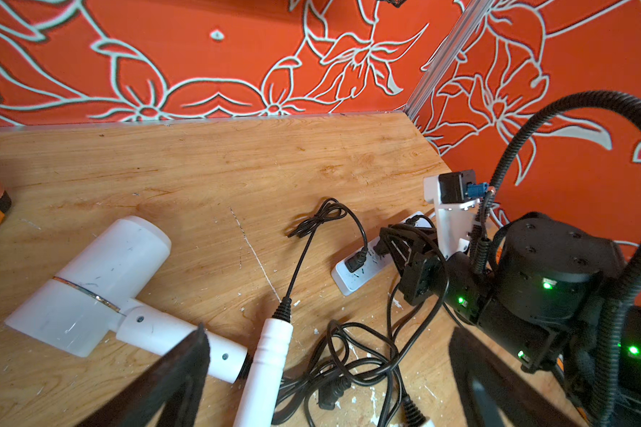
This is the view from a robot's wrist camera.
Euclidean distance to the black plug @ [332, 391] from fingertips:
23.0 cm.
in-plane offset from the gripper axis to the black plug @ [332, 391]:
Right by 0.5 cm, then down by 21.1 cm.
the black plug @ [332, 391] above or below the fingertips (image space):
Below.
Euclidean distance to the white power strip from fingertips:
26.4 cm.
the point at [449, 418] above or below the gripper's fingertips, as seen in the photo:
Below.
